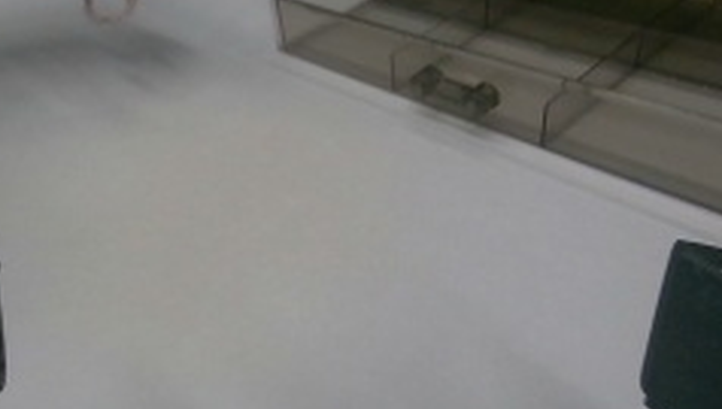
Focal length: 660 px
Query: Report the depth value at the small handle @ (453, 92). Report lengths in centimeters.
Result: ~26.7 cm
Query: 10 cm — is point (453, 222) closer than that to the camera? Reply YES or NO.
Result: NO
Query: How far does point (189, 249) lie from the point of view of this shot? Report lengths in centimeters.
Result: ~22.0 cm
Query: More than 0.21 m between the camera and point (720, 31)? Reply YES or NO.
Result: YES
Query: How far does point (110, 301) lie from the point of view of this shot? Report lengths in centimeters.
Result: ~20.2 cm
